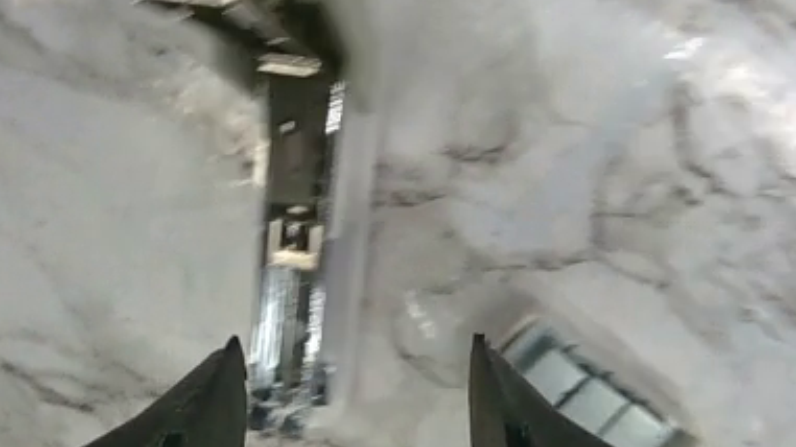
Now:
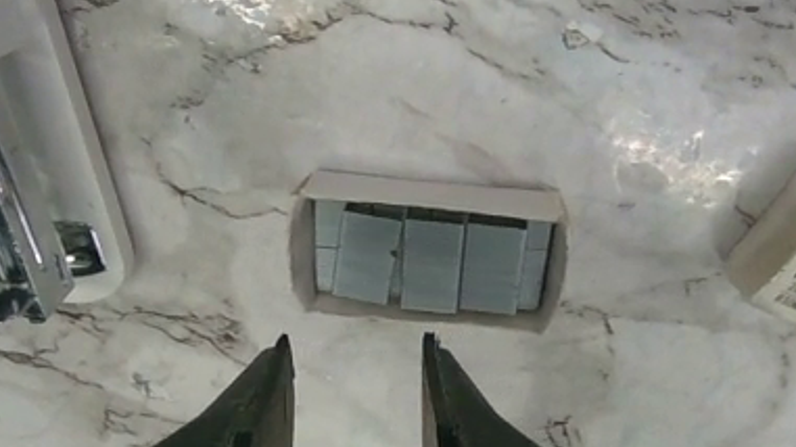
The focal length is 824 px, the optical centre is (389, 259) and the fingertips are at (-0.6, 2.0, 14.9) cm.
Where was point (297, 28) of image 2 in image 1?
[548, 258]
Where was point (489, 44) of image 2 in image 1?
[687, 305]
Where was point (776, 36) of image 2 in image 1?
out of view
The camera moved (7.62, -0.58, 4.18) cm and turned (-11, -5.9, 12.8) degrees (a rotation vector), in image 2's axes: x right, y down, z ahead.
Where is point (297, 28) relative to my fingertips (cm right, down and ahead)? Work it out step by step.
In image 1: (548, 258)
Lens distortion: small
Corrected for the turn = (548, 258) rotated by (11, 5.9, -12.8) degrees = (620, 50)
Disparity in x = 620 − 297 = 323 px
Pixels from centre = 620 − 389 = 231 px
Depth = (focal length × move right − pixels from centre × move ahead) ÷ disparity = (824 × 7.62 − 231 × 4.18) ÷ 323 = (6278.88 − 965.58) ÷ 323 = 5313.3 ÷ 323 = 16.4 cm
Right of the camera = (x − centre x) × depth ÷ focal length = (297 − 389) × 16.4 ÷ 824 = -1.8 cm
Down from the camera = (y − centre y) × depth ÷ focal length = (28 − 259) × 16.4 ÷ 824 = -4.6 cm
Offset = (right, down, depth) − fingertips = (-1.8, -4.6, 16.4) − (-0.6, 2.0, 14.9) = (-1.2, -6.6, 1.5) cm
Between the fingers? no
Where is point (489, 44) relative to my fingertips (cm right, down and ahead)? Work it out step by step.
In image 1: (687, 305)
Lens distortion: small
Corrected for the turn = (687, 305) rotated by (11, 5.9, -12.8) degrees = (777, 64)
Disparity in x = 777 − 489 = 288 px
Pixels from centre = 777 − 389 = 388 px
Depth = (focal length × move right − pixels from centre × move ahead) ÷ disparity = (824 × 7.62 − 388 × 4.18) ÷ 288 = (6278.88 − 1621.84) ÷ 288 = 4657.04 ÷ 288 = 16.2 cm
Right of the camera = (x − centre x) × depth ÷ focal length = (489 − 389) × 16.2 ÷ 824 = 2.0 cm
Down from the camera = (y − centre y) × depth ÷ focal length = (44 − 259) × 16.2 ÷ 824 = -4.2 cm
Offset = (right, down, depth) − fingertips = (2.0, -4.2, 16.2) − (-0.6, 2.0, 14.9) = (2.6, -6.2, 1.3) cm
Between the fingers? no
